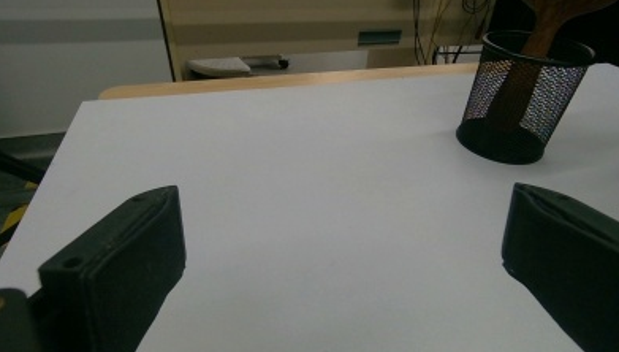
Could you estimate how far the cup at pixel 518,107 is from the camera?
~0.295 m
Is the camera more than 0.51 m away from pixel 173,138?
No
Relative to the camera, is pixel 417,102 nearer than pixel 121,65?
Yes
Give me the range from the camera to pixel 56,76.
~1.223 m
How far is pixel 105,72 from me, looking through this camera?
~1.262 m
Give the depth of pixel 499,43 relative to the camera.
~0.324 m
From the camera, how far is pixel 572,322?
~0.071 m
